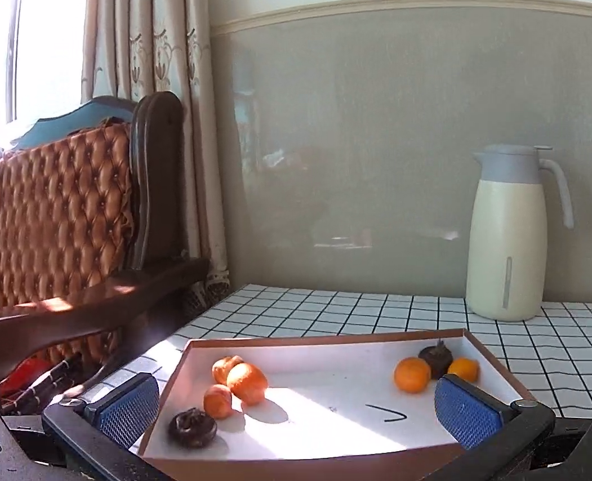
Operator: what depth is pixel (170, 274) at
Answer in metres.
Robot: 0.697 m
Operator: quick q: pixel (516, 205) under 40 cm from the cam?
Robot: no
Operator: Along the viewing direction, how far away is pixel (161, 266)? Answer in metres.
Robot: 0.722 m
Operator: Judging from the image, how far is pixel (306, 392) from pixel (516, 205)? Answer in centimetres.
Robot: 40.2 cm
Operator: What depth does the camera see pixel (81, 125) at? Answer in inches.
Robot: 32.3 in
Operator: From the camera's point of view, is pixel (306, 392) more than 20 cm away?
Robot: yes
